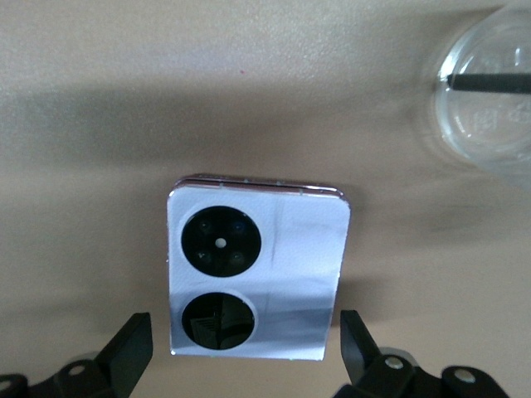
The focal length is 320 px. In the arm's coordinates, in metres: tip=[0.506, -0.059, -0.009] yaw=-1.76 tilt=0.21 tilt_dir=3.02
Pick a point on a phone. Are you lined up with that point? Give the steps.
Phone: at (257, 245)
Going straight down, the gripper lands at: (246, 317)
Offset right in the picture ~ 0.007 m
Offset up in the picture ~ 0.049 m
Picture right, in the arm's axes = (cos(yaw), sin(yaw)) = (cos(-1.76), sin(-1.76)) = (-0.188, -0.982)
Picture up, in the arm's axes = (-sin(yaw), cos(yaw)) = (0.982, -0.188)
Move = offset right * picture right + offset up * picture up = 0.007 * (-0.188, -0.982) + 0.049 * (0.982, -0.188) = (0.047, -0.016) m
Target = tip + move = (0.506, -0.059) + (0.047, -0.016) = (0.553, -0.075) m
Distance to move = sqrt(0.047**2 + (-0.016)**2) = 0.050 m
Lined up (within 0.02 m)? 0.050 >= 0.02, so no
